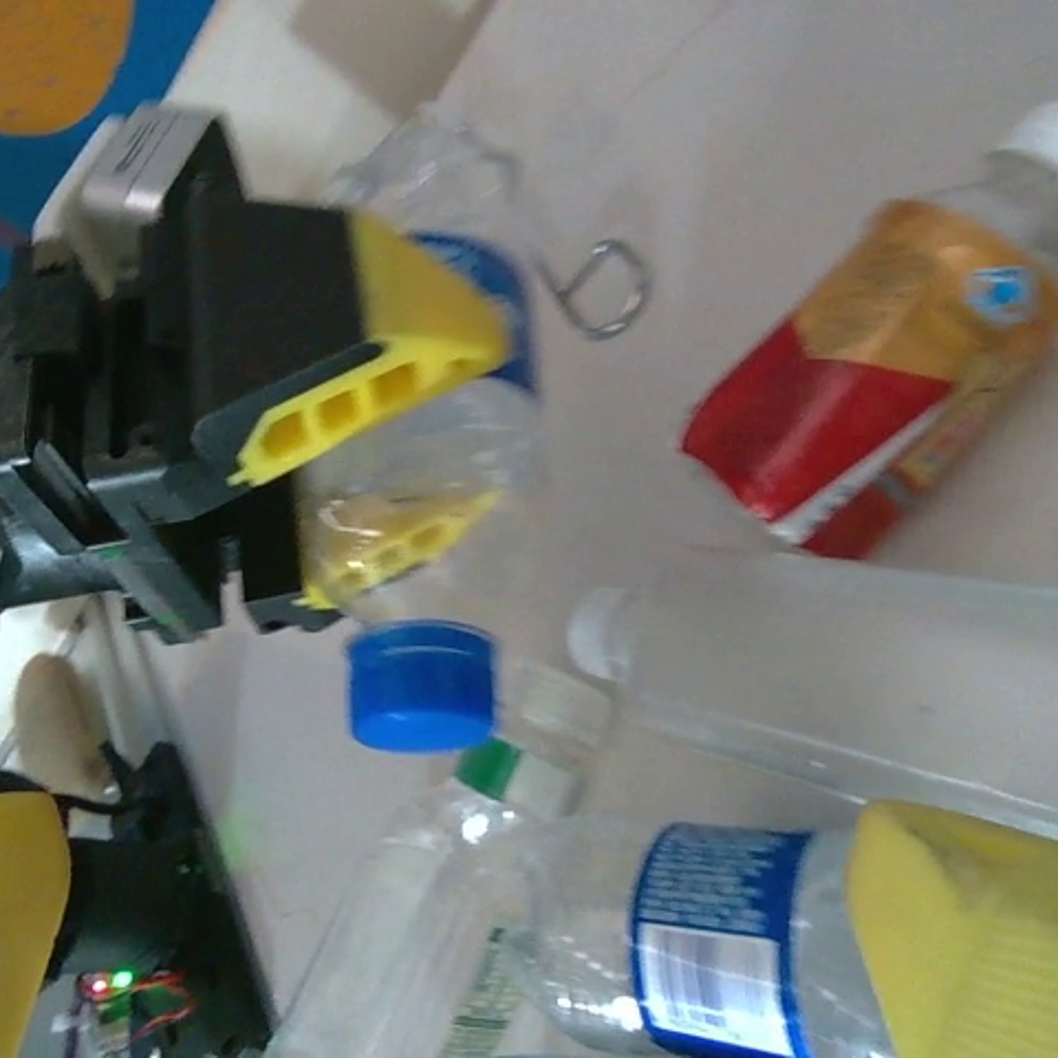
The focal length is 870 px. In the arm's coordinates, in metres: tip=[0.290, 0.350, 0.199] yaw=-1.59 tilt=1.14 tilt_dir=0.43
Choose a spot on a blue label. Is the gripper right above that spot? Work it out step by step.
Blue label: pixel (710, 915)
Where the gripper would land: (974, 924)
Offset right in the picture ≈ -0.041 m
Offset up in the picture ≈ 0.001 m
Picture right, in the arm's axes = (cos(yaw), sin(yaw)) = (cos(-1.59), sin(-1.59)) = (-0.019, -1.000)
Picture up, in the arm's axes = (-sin(yaw), cos(yaw)) = (1.000, -0.019)
Move = offset right · picture right + offset up · picture up = -0.041 · (-0.019, -1.000) + 0.001 · (1.000, -0.019) = (0.002, 0.041) m
New position = tip + move = (0.290, 0.350) + (0.002, 0.041) = (0.292, 0.391) m
Length of the move = √(0.002² + 0.041²) = 0.041 m
Lined up (within 0.02 m)? 0.041 ≥ 0.02, so no
